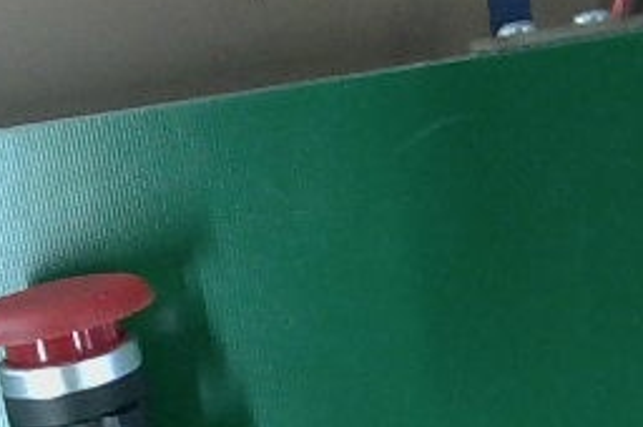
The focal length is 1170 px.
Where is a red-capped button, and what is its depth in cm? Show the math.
Location: (61, 322)
Endpoints: (49, 282), (69, 362)
Size in pixels = sqrt((69 - 49)**2 + (362 - 282)**2) = 82 px
Real size ~ 1.7 cm
Distance = focal length * real size / size in pixels = 1170 * 1.7 / 82 = 24.3 cm
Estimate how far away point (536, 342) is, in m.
0.24
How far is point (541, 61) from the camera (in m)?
0.23
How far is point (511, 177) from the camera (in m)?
0.23
